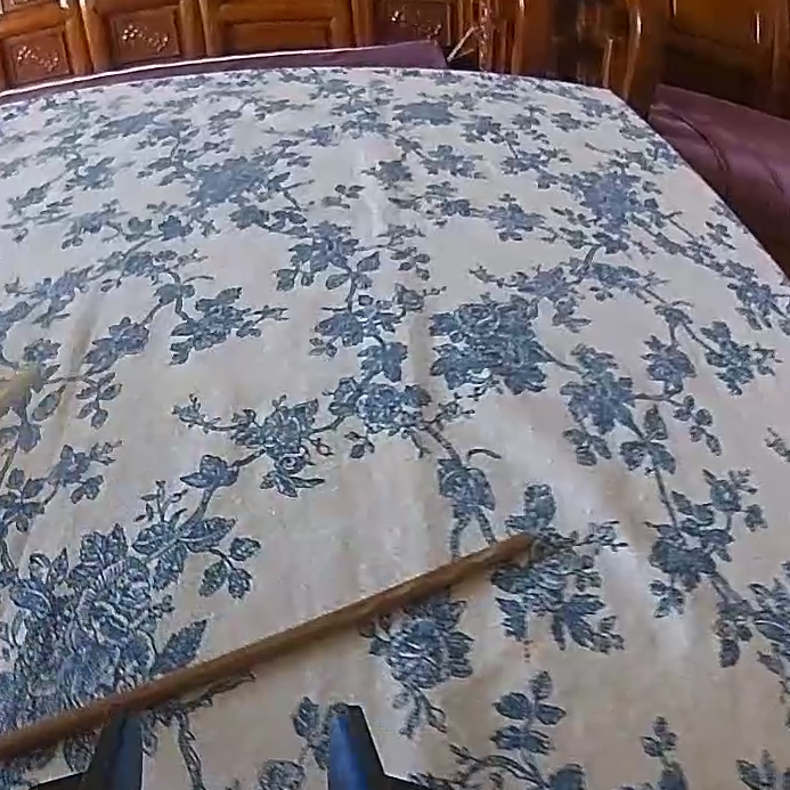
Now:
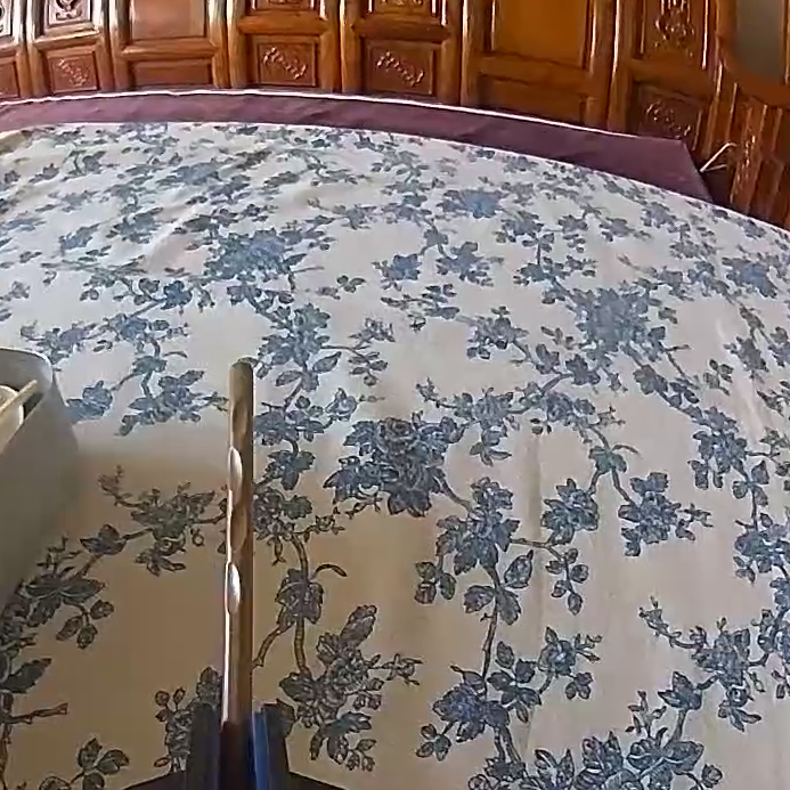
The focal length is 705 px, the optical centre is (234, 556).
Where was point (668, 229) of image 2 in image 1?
[337, 96]
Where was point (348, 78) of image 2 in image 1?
[97, 57]
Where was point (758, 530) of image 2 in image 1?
[352, 310]
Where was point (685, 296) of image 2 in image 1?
[329, 143]
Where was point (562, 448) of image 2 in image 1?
[127, 295]
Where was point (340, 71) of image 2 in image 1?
[88, 53]
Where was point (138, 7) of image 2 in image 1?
out of view
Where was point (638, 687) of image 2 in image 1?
[157, 477]
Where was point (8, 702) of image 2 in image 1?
out of view
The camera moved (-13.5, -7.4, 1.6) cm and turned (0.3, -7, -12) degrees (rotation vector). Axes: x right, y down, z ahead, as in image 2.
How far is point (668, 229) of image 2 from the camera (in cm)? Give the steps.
In image 1: (337, 96)
Lens distortion: too large to triangulate
Estimated depth ≈ 44.3 cm
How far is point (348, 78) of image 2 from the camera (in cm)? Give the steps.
In image 1: (97, 57)
Lens distortion: too large to triangulate
Estimated depth ≈ 105.5 cm
